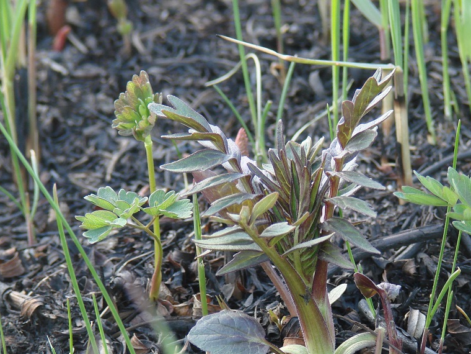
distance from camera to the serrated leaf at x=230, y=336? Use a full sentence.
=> The depth of the serrated leaf at x=230, y=336 is 40 cm.
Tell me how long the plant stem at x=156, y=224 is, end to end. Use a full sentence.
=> The longest measurement of the plant stem at x=156, y=224 is around 9 cm.
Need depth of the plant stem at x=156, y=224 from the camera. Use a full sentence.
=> The plant stem at x=156, y=224 is at a depth of 47 cm.
